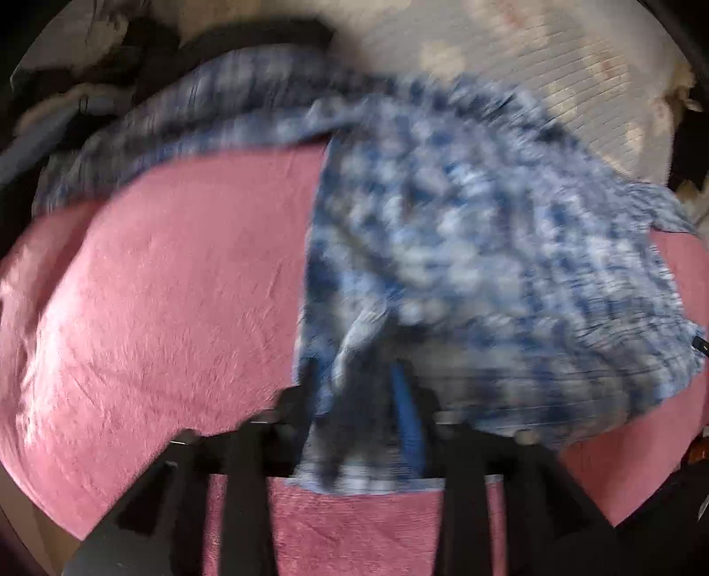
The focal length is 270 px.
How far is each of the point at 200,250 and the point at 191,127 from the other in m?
0.20

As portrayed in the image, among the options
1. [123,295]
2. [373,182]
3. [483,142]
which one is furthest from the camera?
[483,142]

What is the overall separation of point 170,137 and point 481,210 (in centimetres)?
36.0

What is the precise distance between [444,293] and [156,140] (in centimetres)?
36.5

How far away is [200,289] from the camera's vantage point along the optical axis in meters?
0.16

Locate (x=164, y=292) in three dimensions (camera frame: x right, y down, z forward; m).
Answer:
(-0.133, -0.002, 0.160)

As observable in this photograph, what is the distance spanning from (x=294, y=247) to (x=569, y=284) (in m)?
0.26

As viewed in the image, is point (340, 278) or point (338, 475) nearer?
point (338, 475)

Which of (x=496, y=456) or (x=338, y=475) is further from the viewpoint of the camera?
(x=338, y=475)

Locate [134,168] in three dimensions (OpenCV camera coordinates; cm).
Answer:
(-26.8, -15.7, 23.0)

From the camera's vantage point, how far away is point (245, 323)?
15.7cm

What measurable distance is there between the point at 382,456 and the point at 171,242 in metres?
0.21

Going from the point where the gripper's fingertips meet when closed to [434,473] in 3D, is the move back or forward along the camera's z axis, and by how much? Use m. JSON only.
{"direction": "back", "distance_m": 0.068}

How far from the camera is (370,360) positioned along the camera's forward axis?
0.15 metres

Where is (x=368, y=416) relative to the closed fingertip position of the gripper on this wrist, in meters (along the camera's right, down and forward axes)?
(0.008, 0.028, 0.002)

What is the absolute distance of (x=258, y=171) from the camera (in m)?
0.23

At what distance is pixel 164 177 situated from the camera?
8.98 inches

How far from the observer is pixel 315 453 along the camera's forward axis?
0.389 feet

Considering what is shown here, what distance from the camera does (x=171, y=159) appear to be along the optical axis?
239 millimetres

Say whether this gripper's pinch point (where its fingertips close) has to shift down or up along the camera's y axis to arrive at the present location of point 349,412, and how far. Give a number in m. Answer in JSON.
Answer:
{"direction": "down", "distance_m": 0.025}

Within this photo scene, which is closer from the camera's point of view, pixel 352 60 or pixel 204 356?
pixel 204 356

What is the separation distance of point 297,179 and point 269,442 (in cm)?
21.6

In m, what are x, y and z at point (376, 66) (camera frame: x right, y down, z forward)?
(0.043, -0.416, 0.367)

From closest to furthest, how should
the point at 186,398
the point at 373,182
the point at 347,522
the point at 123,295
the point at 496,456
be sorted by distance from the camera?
the point at 496,456 → the point at 347,522 → the point at 186,398 → the point at 123,295 → the point at 373,182

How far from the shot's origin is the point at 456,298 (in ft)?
0.59

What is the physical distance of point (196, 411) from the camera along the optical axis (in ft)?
0.42

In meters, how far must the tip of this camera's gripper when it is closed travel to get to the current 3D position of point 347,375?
0.01
